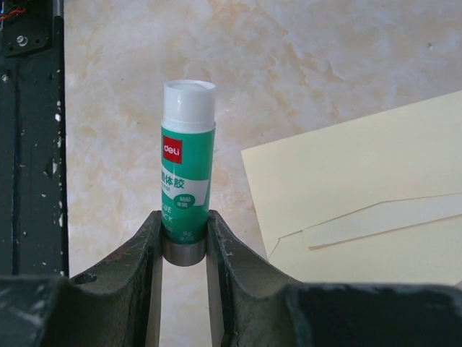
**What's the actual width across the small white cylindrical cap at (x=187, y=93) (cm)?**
1.6 cm

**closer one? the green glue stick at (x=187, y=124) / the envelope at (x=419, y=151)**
the green glue stick

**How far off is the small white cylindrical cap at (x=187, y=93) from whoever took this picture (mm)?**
98 mm

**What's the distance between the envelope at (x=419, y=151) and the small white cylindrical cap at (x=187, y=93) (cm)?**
27.6 cm

